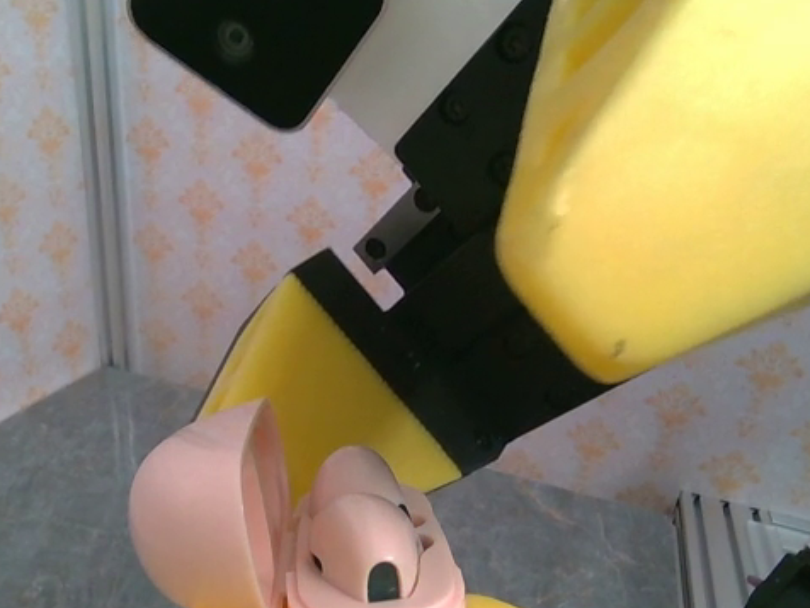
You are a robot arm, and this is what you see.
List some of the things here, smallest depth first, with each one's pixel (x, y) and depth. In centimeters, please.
1. pink wireless earbud: [365, 545]; 7.1 cm
2. pink wireless earbud: [351, 469]; 8.4 cm

